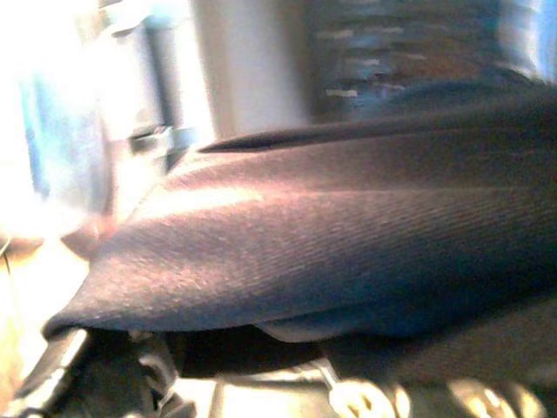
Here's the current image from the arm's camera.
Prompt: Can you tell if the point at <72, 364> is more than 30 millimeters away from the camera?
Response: Yes

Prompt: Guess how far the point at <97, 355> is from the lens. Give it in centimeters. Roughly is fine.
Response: 6 centimeters

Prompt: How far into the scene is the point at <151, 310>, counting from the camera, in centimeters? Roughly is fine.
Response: 6 centimeters

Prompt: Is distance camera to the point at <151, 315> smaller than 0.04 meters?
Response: No

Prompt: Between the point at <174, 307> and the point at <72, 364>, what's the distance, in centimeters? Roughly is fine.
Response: 2 centimeters

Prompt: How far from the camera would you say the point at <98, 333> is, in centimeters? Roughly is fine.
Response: 6 centimeters

